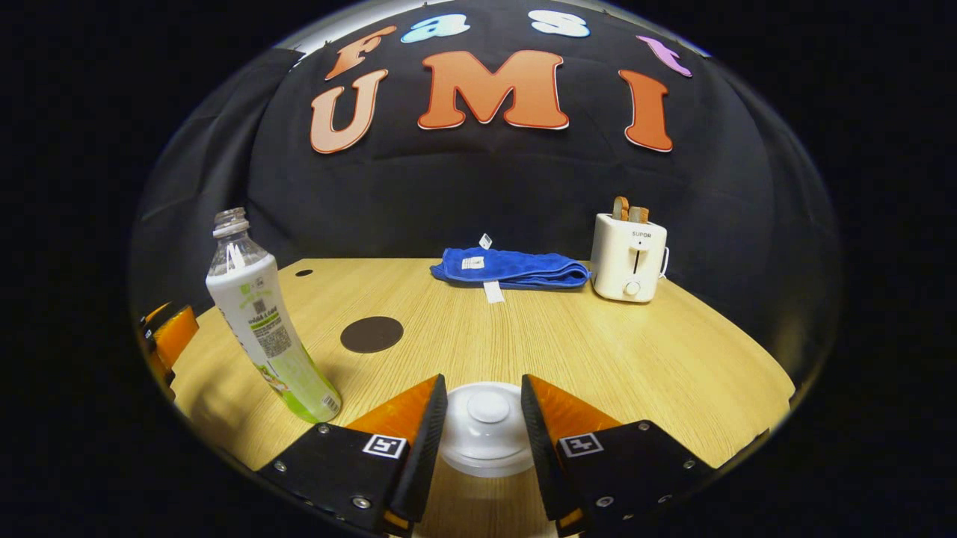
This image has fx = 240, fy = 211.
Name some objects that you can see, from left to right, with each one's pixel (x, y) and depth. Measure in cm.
black round coaster: [372, 334], 31.0 cm
blue towel: [513, 270], 53.1 cm
white toaster: [629, 258], 39.3 cm

